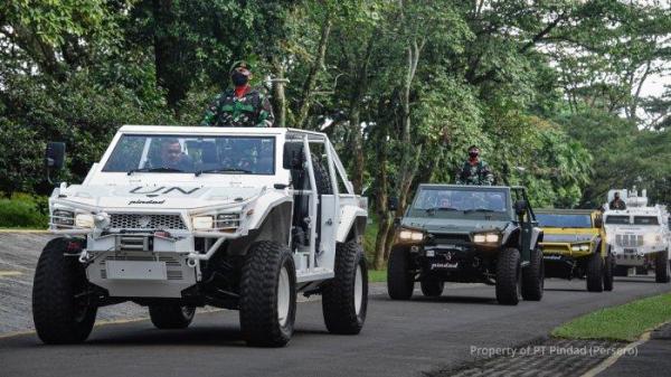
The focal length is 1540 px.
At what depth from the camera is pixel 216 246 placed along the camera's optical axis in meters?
13.1

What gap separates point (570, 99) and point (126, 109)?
37833mm

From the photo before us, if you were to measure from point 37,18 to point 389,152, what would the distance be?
1975 cm

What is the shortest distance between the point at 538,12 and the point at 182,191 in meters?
31.0

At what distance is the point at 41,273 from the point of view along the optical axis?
44.1ft

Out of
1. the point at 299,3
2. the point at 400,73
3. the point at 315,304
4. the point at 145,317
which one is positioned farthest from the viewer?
the point at 400,73

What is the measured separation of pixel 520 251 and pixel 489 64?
18298 mm

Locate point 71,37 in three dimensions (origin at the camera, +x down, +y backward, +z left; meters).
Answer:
(-3.16, -32.12, 5.53)

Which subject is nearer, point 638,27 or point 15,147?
point 15,147

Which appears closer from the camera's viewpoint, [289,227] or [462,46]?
[289,227]

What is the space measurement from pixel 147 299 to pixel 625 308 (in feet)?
34.5

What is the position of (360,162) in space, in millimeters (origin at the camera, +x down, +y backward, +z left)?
(-678, -40469, -663)

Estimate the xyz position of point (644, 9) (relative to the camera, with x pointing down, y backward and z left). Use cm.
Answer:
(-511, -4384, -883)

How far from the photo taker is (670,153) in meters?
67.8

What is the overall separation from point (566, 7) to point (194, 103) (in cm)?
1485

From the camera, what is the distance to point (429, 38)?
39.3 m

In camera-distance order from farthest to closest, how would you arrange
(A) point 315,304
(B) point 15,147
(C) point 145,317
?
(B) point 15,147 > (A) point 315,304 > (C) point 145,317

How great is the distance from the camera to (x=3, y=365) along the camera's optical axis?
11.7 meters

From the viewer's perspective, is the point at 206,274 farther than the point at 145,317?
No

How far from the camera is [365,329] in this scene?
16859 millimetres

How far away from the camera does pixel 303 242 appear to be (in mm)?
15188

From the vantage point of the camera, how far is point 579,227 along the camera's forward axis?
3275cm

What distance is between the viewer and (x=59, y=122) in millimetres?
28766
